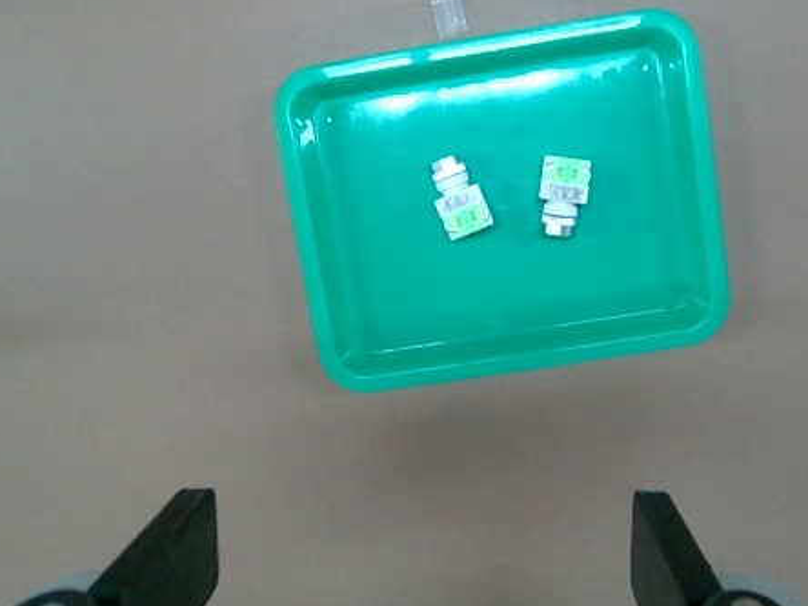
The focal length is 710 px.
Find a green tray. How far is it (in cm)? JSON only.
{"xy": [415, 306], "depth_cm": 60.1}
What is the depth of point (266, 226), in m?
0.597
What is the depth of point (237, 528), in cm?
63.8
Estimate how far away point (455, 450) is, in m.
0.621
